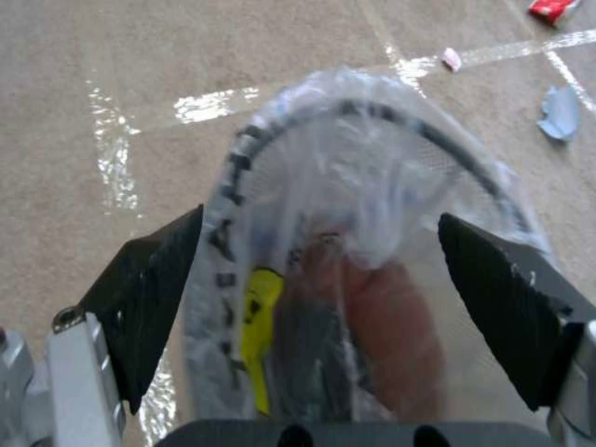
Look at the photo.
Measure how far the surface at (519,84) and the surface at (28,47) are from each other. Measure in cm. roughly 106.0 centimeters
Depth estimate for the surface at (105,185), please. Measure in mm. Estimated at 432 millimeters.
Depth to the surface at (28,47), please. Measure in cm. The surface at (28,47) sits about 49.2 centimeters away.
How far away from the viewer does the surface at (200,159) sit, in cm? Roughly 47.6 centimeters from the viewpoint.
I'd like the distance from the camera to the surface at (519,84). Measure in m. Looks like 0.784 meters.
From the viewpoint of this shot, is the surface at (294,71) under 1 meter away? Yep.
